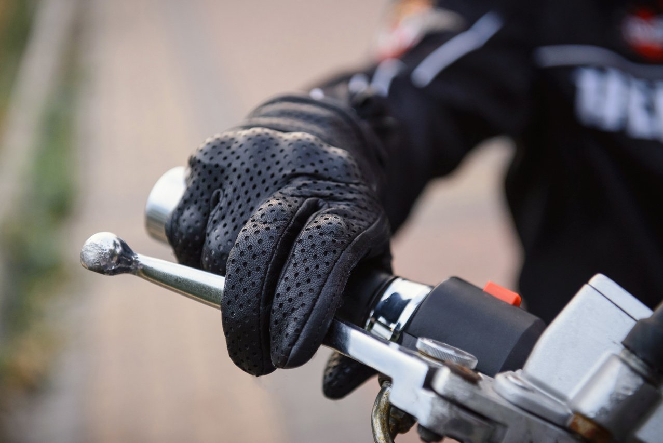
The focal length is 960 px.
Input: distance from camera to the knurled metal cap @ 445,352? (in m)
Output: 0.377 m
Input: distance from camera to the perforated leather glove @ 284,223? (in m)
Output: 0.419 m
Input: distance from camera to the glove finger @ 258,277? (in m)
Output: 0.408 m
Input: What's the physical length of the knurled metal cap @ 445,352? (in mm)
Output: 25 mm
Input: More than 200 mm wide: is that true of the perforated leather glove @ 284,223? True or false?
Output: false
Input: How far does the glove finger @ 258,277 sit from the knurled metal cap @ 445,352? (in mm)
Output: 87 mm
